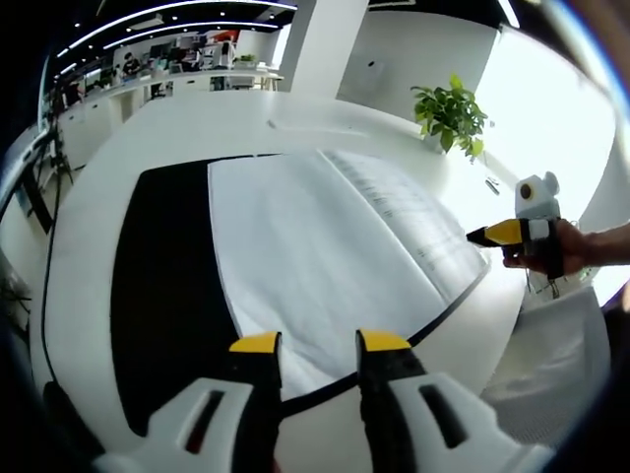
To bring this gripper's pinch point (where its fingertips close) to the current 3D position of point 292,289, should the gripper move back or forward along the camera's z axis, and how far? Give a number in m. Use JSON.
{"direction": "forward", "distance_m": 0.045}

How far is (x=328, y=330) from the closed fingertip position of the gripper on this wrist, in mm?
30

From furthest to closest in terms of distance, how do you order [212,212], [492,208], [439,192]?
1. [492,208]
2. [439,192]
3. [212,212]

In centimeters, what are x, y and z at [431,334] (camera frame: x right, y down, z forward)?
(10.6, 9.2, 15.9)

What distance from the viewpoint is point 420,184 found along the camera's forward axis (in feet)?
1.28

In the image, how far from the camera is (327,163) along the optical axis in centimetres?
30.8

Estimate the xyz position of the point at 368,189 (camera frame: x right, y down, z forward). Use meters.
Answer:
(0.070, -0.065, 0.282)

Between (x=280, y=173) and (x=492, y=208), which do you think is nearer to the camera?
(x=280, y=173)

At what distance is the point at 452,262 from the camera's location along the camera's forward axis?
224 millimetres

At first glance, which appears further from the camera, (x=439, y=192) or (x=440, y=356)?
(x=439, y=192)

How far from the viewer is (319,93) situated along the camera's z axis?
2.43 meters

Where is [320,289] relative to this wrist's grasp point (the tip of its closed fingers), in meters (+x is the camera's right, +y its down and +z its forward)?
(-0.002, -0.015, 0.050)

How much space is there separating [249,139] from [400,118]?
3.995ft

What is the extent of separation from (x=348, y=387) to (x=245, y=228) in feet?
0.54

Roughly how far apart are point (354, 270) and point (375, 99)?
3.28 meters

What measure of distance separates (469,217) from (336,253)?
0.35m

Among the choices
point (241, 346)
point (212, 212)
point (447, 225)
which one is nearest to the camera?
point (241, 346)

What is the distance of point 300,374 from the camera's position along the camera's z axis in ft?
0.38

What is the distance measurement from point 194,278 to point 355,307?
0.13 metres

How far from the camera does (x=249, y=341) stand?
90 millimetres

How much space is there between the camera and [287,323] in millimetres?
141

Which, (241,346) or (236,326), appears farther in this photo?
(236,326)

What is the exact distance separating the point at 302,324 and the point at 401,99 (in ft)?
10.12

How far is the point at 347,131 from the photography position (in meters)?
0.52

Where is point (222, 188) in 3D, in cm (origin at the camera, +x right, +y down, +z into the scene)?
(-11.5, -5.7, 22.7)

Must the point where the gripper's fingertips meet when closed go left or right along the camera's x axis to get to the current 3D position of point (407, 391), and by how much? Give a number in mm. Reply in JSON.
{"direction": "right", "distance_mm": 25}

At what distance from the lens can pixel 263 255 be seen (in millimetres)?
176
